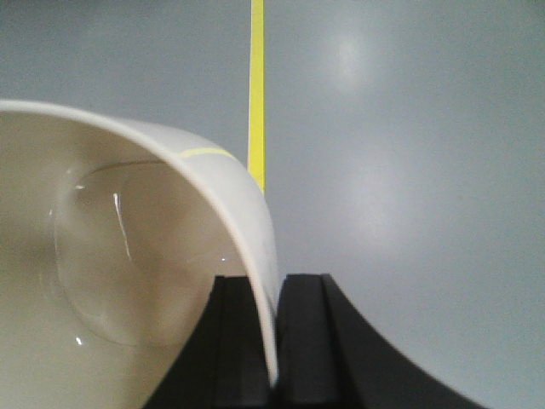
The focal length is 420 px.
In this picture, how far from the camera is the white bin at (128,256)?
20 cm
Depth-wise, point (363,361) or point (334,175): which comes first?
Point (363,361)
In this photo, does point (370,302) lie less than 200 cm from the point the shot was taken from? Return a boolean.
True
